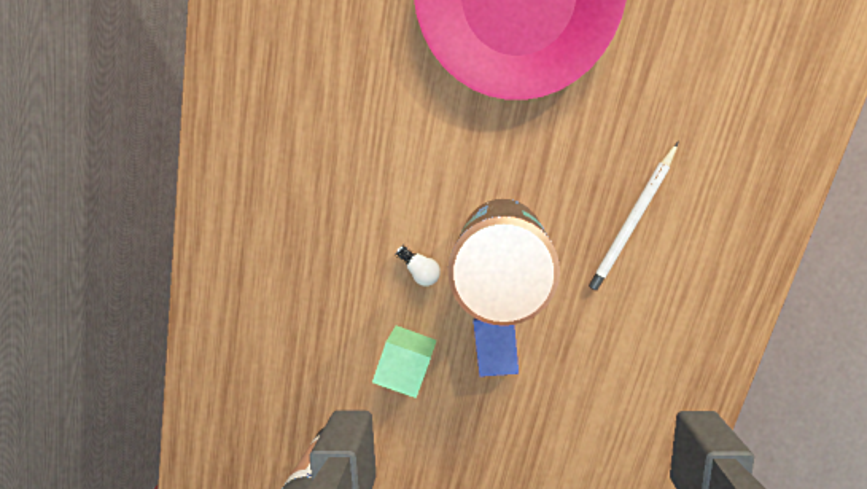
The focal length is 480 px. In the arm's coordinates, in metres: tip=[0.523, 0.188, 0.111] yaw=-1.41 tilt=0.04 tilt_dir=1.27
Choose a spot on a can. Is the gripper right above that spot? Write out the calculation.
Can: at (503, 265)
Where the gripper would land: (509, 276)
Gap right in the picture ~ -0.004 m
Gap up in the picture ~ 0.007 m
Picture right, in the arm's axes = (cos(yaw), sin(yaw)) = (cos(-1.41), sin(-1.41)) = (0.160, -0.987)
Picture up, in the arm's axes = (-sin(yaw), cos(yaw)) = (0.987, 0.160)
Move = gap right * picture right + gap up * picture up = -0.004 * (0.160, -0.987) + 0.007 * (0.987, 0.160) = (0.006, 0.005) m
Goal = tip + move = (0.523, 0.188) + (0.006, 0.005) = (0.529, 0.193) m
Distance to move = sqrt(0.006**2 + 0.005**2) = 0.008 m
Lined up (within 0.02 m)? 0.008 < 0.02, so yes
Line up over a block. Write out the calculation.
Block: at (495, 349)
Where the gripper would land: (509, 276)
Gap right in the picture ~ -0.008 m
Gap up in the picture ~ -0.089 m
Picture right, in the arm's axes = (cos(yaw), sin(yaw)) = (cos(-1.41), sin(-1.41)) = (0.160, -0.987)
Picture up, in the arm's axes = (-sin(yaw), cos(yaw)) = (0.987, 0.160)
Move = gap right * picture right + gap up * picture up = -0.008 * (0.160, -0.987) + (-0.089) * (0.987, 0.160) = (-0.089, -0.006) m
Goal = tip + move = (0.523, 0.188) + (-0.089, -0.006) = (0.434, 0.182) m
Distance to move = sqrt((-0.089)**2 + (-0.006)**2) = 0.089 m
Already lined up (within 0.02 m)? 0.089 >= 0.02, so no
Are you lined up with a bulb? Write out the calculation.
Bulb: at (419, 266)
Where the gripper would land: (509, 276)
Gap right in the picture ~ -0.070 m
Gap up in the picture ~ -0.018 m (as if seen from straight overhead; perspective puts the point's pixel above the landing spot)
Picture right, in the arm's axes = (cos(yaw), sin(yaw)) = (cos(-1.41), sin(-1.41)) = (0.160, -0.987)
Picture up, in the arm's axes = (-sin(yaw), cos(yaw)) = (0.987, 0.160)
Move = gap right * picture right + gap up * picture up = -0.070 * (0.160, -0.987) + (-0.018) * (0.987, 0.160) = (-0.029, 0.066) m
Goal = tip + move = (0.523, 0.188) + (-0.029, 0.066) = (0.494, 0.254) m
Distance to move = sqrt((-0.029)**2 + 0.066**2) = 0.072 m
Lined up (within 0.02 m)? 0.072 >= 0.02, so no
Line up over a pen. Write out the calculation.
Pen: at (632, 219)
Where the gripper would land: (509, 276)
Gap right in the picture ~ 0.098 m
Gap up in the picture ~ 0.019 m
Picture right, in the arm's axes = (cos(yaw), sin(yaw)) = (cos(-1.41), sin(-1.41)) = (0.160, -0.987)
Picture up, in the arm's axes = (-sin(yaw), cos(yaw)) = (0.987, 0.160)
Move = gap right * picture right + gap up * picture up = 0.098 * (0.160, -0.987) + 0.019 * (0.987, 0.160) = (0.034, -0.094) m
Goal = tip + move = (0.523, 0.188) + (0.034, -0.094) = (0.557, 0.094) m
Distance to move = sqrt(0.034**2 + (-0.094)**2) = 0.100 m
Already lined up (within 0.02 m)? 0.100 >= 0.02, so no
